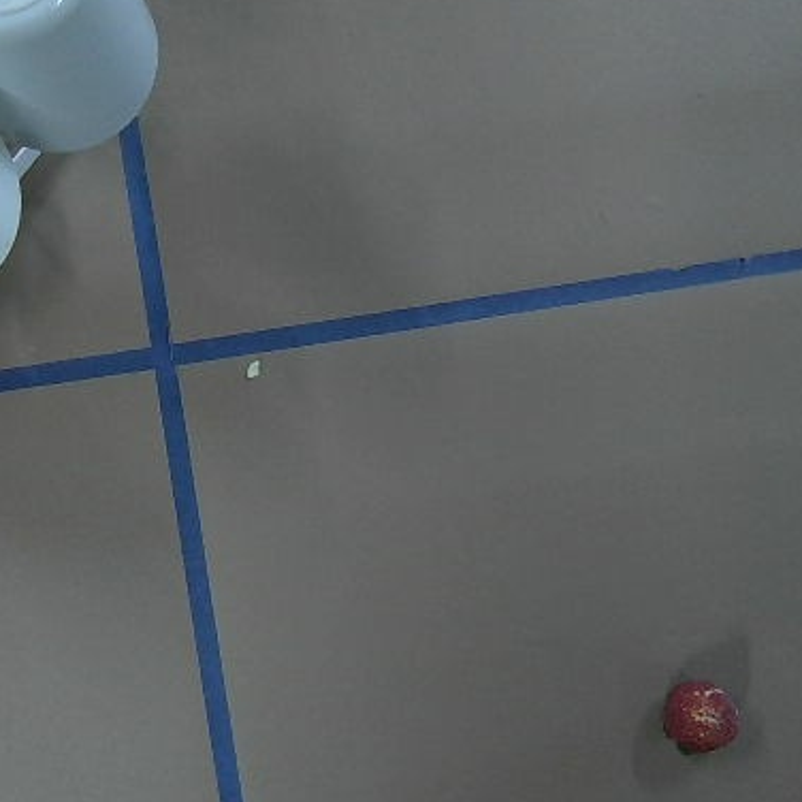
the red strawberry width estimate: 2.9 cm
the red strawberry depth: 41.1 cm
